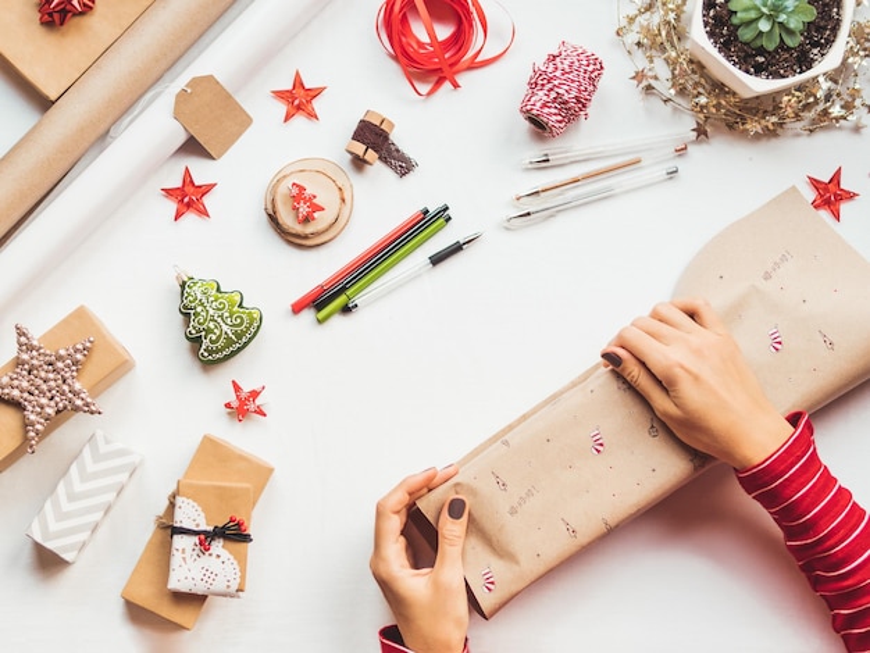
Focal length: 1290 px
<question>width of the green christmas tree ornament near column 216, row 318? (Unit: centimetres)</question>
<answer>5.6 cm</answer>
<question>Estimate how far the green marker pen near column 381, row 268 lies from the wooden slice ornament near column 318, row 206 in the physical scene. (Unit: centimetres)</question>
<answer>7.4 cm</answer>
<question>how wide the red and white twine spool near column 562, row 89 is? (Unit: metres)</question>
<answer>0.056 m</answer>
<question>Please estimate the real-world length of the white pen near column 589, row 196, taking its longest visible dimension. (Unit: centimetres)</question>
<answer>15.6 cm</answer>
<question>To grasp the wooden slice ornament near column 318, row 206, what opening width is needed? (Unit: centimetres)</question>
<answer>7.5 cm</answer>
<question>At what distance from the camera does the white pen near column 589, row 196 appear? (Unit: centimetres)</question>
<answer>110.1 cm</answer>
